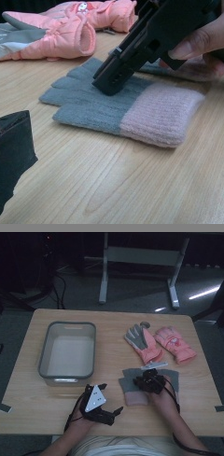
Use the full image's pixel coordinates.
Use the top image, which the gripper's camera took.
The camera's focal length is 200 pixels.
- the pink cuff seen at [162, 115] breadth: 5.2 centimeters
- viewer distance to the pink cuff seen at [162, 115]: 17.0 centimeters
